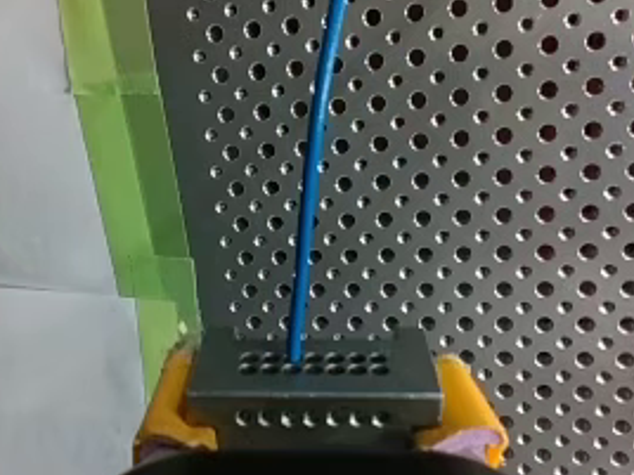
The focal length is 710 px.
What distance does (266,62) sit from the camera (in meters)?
0.37

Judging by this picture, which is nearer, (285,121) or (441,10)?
(441,10)

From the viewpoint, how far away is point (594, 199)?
352mm

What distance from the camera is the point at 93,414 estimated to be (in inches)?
18.37

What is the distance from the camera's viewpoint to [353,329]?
40.2 centimetres

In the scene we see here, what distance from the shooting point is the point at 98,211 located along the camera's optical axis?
413 mm

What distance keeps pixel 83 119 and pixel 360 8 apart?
16.4cm

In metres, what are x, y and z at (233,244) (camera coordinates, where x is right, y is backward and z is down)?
(-0.047, -0.401, 0.004)

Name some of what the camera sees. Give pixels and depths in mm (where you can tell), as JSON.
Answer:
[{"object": "grey connector", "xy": [315, 381]}, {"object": "perforated tabletop", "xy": [625, 209], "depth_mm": 350}]

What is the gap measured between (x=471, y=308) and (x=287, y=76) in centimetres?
15.6

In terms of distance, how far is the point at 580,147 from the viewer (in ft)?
1.14

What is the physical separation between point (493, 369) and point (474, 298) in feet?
0.14

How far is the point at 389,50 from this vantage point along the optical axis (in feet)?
1.15

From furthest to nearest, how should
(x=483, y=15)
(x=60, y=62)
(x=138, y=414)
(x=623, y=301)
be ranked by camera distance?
(x=138, y=414), (x=60, y=62), (x=623, y=301), (x=483, y=15)

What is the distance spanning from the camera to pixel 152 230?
1.342 ft

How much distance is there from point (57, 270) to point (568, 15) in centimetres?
31.5

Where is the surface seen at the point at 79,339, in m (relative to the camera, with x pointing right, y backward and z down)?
(-0.151, -0.447, 0.065)

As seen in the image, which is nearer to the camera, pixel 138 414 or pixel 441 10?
pixel 441 10
